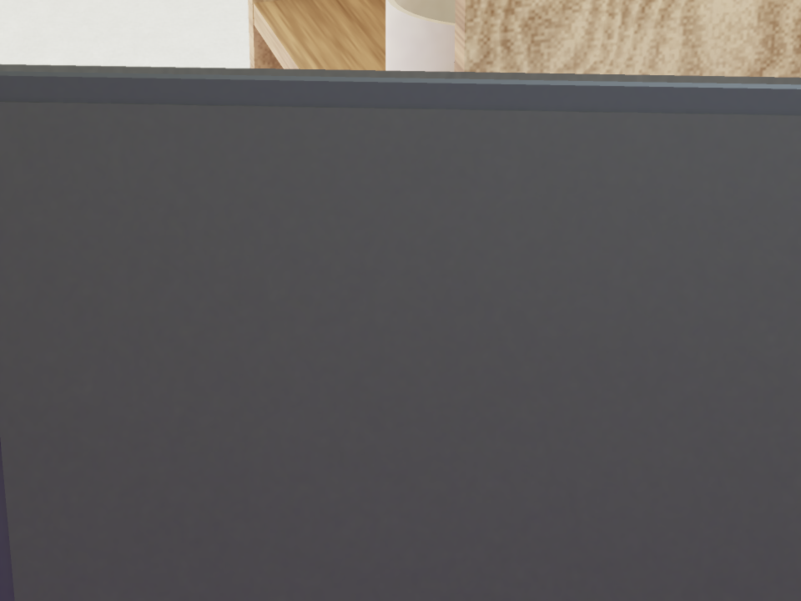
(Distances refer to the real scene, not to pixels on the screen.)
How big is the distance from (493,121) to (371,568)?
0.159 meters

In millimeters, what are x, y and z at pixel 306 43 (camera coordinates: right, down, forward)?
(-50, -136, 1192)

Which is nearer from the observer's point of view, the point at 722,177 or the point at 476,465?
the point at 722,177

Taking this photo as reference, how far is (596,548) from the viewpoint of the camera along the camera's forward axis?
28.07 inches

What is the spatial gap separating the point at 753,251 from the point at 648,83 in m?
0.062

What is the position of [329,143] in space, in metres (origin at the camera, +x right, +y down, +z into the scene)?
(-0.021, -0.046, 0.656)

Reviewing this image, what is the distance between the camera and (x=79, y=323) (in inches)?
27.02

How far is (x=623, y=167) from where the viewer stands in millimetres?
655

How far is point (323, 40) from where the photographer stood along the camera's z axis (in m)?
1.197

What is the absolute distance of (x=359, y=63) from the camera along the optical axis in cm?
116.5

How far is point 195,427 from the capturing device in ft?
2.298

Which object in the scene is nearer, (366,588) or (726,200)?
(726,200)

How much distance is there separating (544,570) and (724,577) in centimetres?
5.7

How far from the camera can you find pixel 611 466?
700 millimetres

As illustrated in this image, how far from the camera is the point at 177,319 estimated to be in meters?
0.684

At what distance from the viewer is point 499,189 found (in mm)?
660

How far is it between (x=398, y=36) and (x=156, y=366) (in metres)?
0.347

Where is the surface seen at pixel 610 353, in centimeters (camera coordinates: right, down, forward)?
(6.4, 1.6, 68.2)

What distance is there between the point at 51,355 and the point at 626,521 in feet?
0.615

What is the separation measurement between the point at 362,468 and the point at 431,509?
0.086ft
